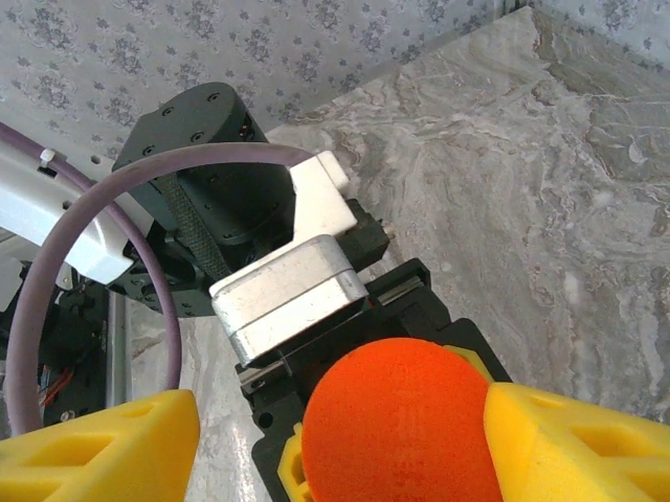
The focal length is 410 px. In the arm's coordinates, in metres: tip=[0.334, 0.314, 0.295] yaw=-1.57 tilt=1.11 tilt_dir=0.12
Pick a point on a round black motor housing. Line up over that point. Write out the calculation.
Round black motor housing: pixel (194, 119)
Where the gripper would land: (347, 414)
Gap right in the picture ≈ -0.064 m
Gap up in the picture ≈ 0.128 m
Picture right, in the arm's axes = (cos(yaw), sin(yaw)) = (cos(-1.57), sin(-1.57)) = (0.001, -1.000)
Picture up, in the arm's axes = (-sin(yaw), cos(yaw)) = (1.000, 0.001)
Move = gap right × picture right + gap up × picture up = -0.064 × (0.001, -1.000) + 0.128 × (1.000, 0.001) = (0.128, 0.064) m
Goal = tip + move = (0.334, 0.314) + (0.128, 0.064) = (0.462, 0.378) m
Distance to move = √(0.128² + 0.064²) = 0.143 m
Lined up before the move (within 0.02 m)? 0.143 ≥ 0.02, so no
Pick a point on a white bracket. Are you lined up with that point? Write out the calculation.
White bracket: pixel (326, 192)
Where the gripper would land: (347, 414)
Gap right in the picture ≈ -0.004 m
Gap up in the picture ≈ 0.069 m
Picture right, in the arm's axes = (cos(yaw), sin(yaw)) = (cos(-1.57), sin(-1.57)) = (0.001, -1.000)
Picture up, in the arm's axes = (-sin(yaw), cos(yaw)) = (1.000, 0.001)
Move = gap right × picture right + gap up × picture up = -0.004 × (0.001, -1.000) + 0.069 × (1.000, 0.001) = (0.069, 0.004) m
Goal = tip + move = (0.334, 0.314) + (0.069, 0.004) = (0.403, 0.318) m
Distance to move = √(0.069² + 0.004²) = 0.069 m
Lined up (within 0.02 m)? 0.069 ≥ 0.02, so no
